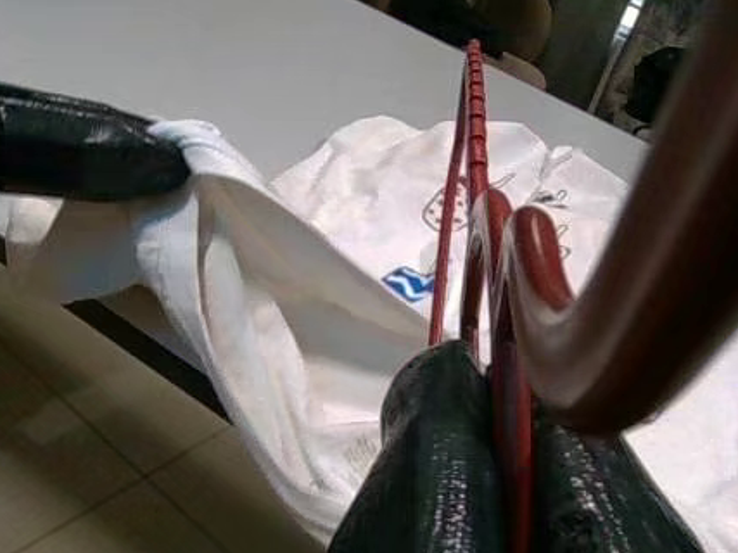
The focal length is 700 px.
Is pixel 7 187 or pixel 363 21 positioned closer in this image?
pixel 7 187

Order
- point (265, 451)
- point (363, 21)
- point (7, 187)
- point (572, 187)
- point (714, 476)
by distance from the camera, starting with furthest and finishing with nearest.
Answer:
point (363, 21)
point (572, 187)
point (714, 476)
point (265, 451)
point (7, 187)

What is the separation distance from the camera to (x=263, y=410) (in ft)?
0.93

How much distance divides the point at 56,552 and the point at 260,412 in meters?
0.78

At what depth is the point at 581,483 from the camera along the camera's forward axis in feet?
0.20

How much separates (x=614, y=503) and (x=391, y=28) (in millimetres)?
908

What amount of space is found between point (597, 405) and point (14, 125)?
210 millimetres

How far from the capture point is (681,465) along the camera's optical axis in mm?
343

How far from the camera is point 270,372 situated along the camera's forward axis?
0.30m

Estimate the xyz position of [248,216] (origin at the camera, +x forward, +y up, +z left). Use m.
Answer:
(0.264, 0.021, 0.044)

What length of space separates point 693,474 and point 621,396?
1.094ft

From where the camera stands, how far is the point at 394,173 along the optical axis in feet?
1.66

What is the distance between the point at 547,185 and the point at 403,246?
0.700ft

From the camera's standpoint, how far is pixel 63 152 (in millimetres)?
225

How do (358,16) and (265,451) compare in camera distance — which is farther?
(358,16)

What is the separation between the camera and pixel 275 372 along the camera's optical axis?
0.30 m

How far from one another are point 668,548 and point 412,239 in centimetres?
40.2

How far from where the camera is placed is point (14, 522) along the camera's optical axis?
931 mm

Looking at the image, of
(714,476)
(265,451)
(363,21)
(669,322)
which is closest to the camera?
(669,322)

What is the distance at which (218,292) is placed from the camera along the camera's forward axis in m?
0.27

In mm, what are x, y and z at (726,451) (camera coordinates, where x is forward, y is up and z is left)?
(359, -95, -194)

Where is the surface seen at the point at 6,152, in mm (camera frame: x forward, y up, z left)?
(219, 36, 106)

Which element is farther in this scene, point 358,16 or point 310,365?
point 358,16
